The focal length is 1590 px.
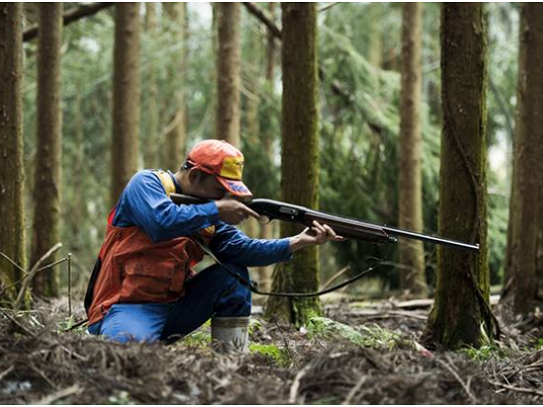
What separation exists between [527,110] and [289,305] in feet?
16.8

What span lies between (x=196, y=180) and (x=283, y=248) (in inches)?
30.8

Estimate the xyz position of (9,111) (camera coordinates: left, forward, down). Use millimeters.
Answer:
(2462, 14928, -862)

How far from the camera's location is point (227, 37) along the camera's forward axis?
78.8 ft

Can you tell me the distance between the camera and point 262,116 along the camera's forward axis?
3107 cm

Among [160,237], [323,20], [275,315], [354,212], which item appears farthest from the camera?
[323,20]

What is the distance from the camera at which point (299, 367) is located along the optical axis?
29.9ft

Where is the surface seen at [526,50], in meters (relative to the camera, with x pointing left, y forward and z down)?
(-3.16, 19.67, -1.91)

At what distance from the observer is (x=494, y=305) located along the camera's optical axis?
19.1m

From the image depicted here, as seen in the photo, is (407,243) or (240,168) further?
(407,243)

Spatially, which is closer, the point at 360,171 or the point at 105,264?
the point at 105,264

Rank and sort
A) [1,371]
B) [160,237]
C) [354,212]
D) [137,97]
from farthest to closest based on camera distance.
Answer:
1. [354,212]
2. [137,97]
3. [160,237]
4. [1,371]

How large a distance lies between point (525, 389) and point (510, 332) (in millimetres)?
6978

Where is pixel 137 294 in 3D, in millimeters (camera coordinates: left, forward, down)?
(830, 9807, 560)

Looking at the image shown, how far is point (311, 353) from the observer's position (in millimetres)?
9930

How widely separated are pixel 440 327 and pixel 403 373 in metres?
5.15

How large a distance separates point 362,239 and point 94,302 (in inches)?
69.9

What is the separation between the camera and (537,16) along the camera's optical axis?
63.8 feet

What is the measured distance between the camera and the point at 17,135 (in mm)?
15100

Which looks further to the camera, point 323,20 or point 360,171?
point 323,20

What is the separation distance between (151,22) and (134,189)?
3016 centimetres

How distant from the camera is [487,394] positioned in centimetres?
809

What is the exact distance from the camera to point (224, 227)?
1063 centimetres
